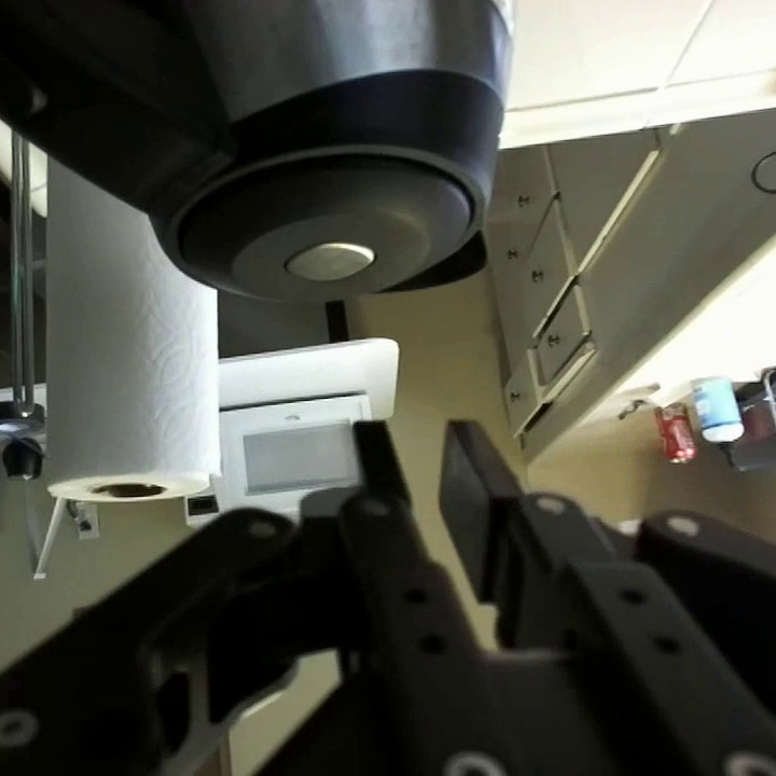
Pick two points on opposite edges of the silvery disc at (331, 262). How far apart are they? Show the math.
Physical size ≈ 2.8 cm
Endpoints: (287, 262), (372, 262)
Size in the image = 372 - 287 = 85 px
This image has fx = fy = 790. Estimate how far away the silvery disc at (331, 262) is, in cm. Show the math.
Distance from the camera = focal length × physical size / size in the image = 790 × 2.8 / 85 = 26.0 cm
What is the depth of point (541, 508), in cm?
12.7
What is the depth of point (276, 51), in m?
0.207
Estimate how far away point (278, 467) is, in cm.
221.4
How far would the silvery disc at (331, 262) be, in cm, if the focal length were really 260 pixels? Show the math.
Distance from the camera = focal length × physical size / size in the image = 260 × 2.8 / 85 = 8.6 cm
